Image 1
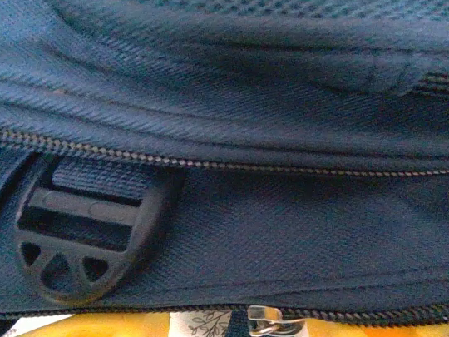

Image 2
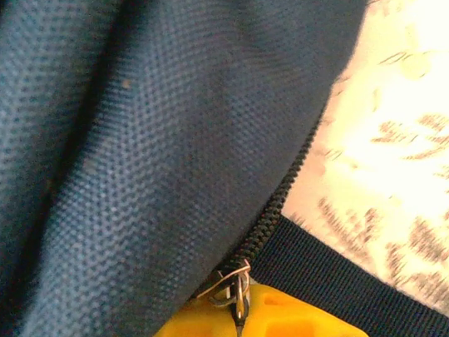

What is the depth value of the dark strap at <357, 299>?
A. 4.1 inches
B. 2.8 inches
A. 4.1 inches
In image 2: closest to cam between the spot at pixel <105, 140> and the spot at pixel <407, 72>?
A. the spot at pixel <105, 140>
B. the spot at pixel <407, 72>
A. the spot at pixel <105, 140>
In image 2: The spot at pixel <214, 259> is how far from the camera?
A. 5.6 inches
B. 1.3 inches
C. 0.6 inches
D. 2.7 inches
D. 2.7 inches
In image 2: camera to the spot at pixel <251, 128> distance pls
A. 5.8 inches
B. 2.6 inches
B. 2.6 inches
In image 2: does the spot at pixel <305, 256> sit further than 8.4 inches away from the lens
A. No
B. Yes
A. No
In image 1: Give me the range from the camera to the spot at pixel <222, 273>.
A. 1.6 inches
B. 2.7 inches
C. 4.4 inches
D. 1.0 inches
B. 2.7 inches
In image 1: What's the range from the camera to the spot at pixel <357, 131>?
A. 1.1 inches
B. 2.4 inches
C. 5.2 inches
B. 2.4 inches
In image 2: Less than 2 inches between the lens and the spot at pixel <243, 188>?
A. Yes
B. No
B. No
